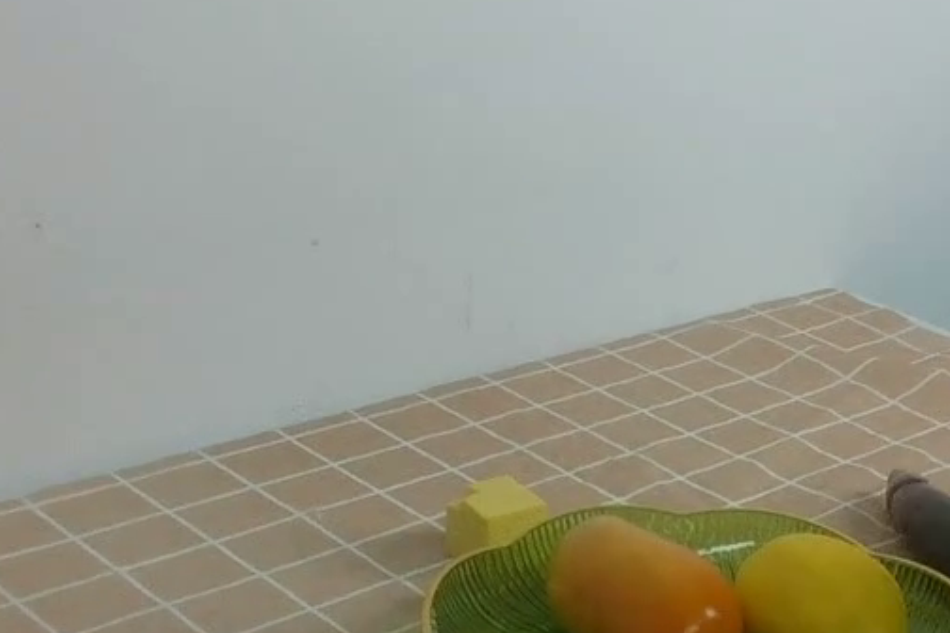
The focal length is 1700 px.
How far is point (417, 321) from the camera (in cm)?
98.6
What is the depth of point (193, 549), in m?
0.823
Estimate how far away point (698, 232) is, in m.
1.130
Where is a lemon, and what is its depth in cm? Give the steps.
Location: (813, 586)
Edge pixels: (745, 620), (894, 578)
Size in pixels = √((894 - 745)² + (620 - 578)²) = 155 px
Real size ≈ 6.5 cm
Distance = focal length × real size / size in pixels = 1700 × 6.5 / 155 = 71.3 cm
